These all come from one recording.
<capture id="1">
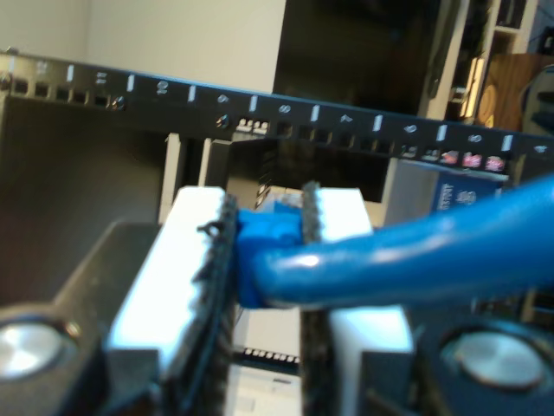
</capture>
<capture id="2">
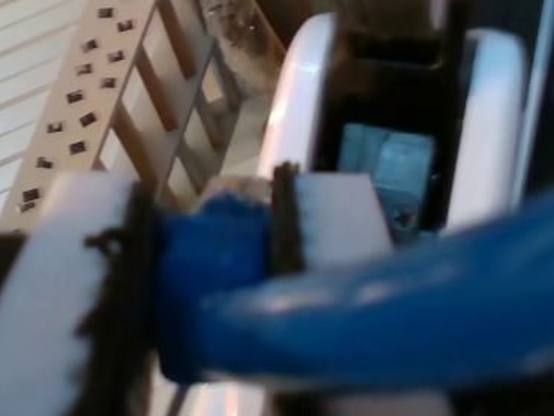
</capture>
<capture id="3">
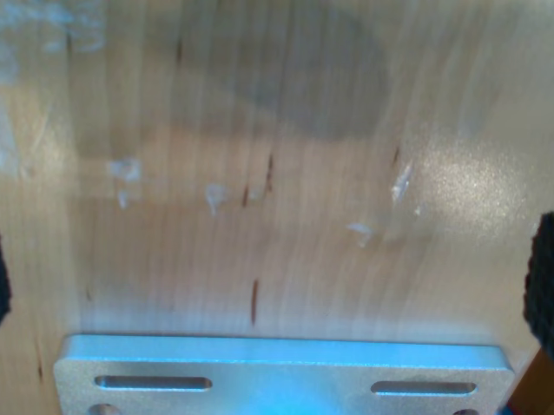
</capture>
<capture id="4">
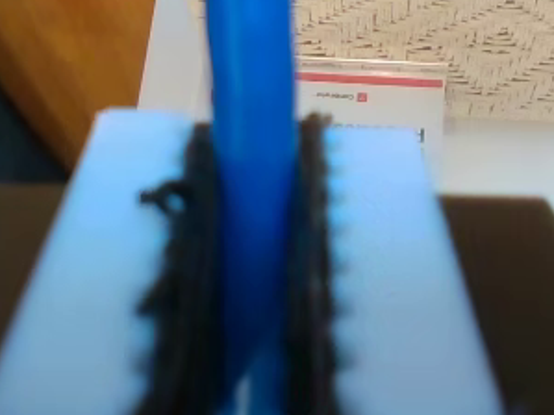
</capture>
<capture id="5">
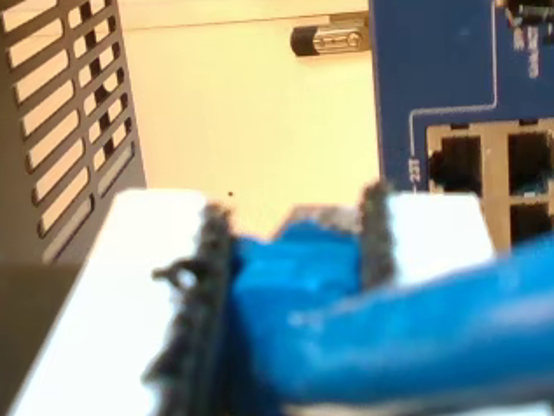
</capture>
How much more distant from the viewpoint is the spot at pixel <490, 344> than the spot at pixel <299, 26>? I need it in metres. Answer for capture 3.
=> That's about 0.06 m.
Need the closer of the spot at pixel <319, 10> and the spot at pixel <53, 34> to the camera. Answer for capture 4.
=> The spot at pixel <319, 10> is nearer.
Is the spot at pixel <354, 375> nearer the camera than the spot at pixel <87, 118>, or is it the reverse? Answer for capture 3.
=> The spot at pixel <87, 118> is closer.
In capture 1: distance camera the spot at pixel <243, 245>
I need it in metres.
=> Around 0.09 m.
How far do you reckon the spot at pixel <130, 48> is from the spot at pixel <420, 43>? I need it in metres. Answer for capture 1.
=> Approximately 0.98 m.
